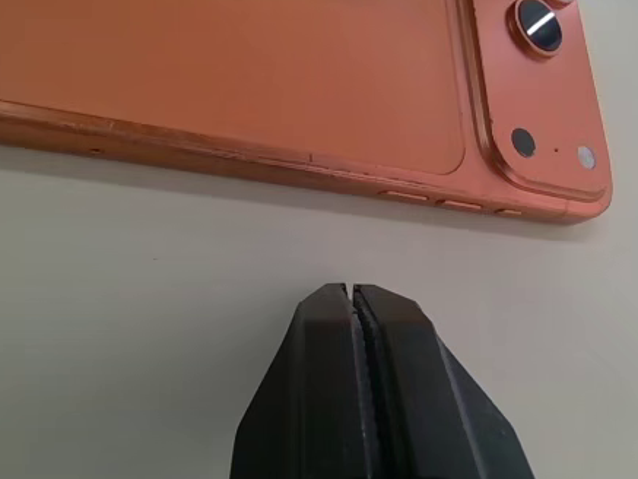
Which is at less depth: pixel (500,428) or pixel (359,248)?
pixel (500,428)
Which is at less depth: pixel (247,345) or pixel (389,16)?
pixel (247,345)
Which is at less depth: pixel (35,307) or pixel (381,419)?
pixel (381,419)
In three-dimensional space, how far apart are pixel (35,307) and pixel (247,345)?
3 cm
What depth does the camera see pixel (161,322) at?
9 cm
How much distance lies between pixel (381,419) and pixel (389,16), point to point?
9 cm
